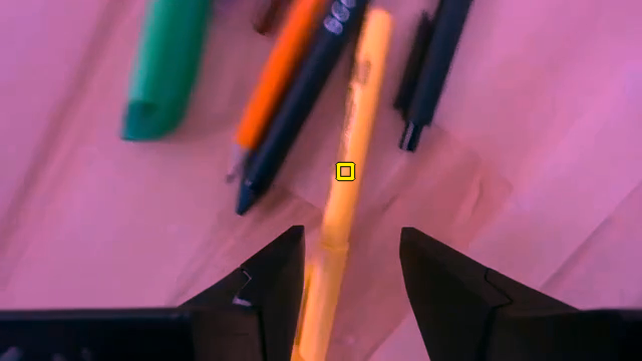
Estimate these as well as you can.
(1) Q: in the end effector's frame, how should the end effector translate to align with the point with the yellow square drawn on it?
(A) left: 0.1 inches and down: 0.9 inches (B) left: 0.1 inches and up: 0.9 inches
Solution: (B)
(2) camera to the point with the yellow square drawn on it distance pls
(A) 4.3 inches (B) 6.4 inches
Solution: (A)
